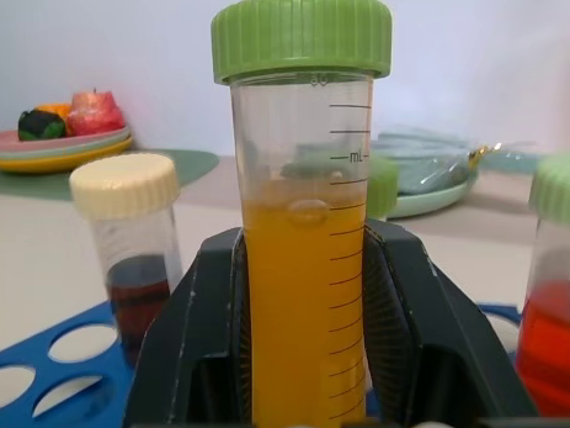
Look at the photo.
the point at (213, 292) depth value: 7.5cm
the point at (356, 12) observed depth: 7.7cm
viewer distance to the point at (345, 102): 8.3cm
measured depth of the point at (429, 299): 7.2cm
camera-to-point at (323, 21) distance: 7.5cm
